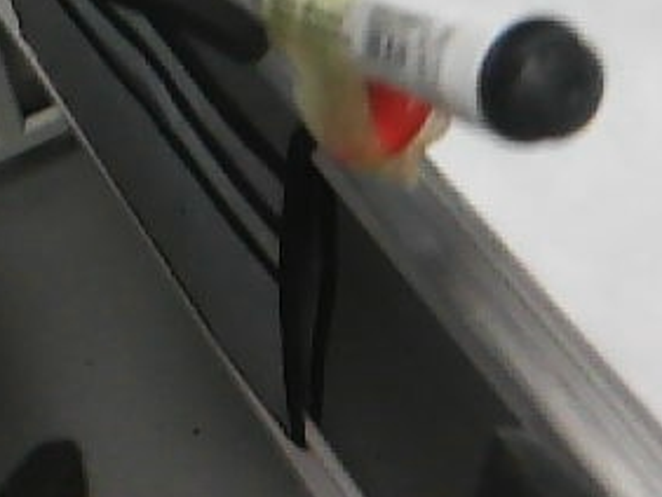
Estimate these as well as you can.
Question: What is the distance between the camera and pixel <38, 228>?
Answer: 1422 millimetres

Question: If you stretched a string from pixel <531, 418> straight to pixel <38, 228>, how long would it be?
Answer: 1225 millimetres

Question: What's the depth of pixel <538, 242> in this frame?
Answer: 277 millimetres

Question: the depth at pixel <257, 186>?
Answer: 498 millimetres

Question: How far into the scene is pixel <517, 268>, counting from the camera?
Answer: 277 millimetres

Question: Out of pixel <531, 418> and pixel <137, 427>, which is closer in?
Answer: Pixel <531, 418>

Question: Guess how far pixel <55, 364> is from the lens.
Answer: 1326 millimetres

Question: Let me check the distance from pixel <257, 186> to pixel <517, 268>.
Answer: 236 millimetres

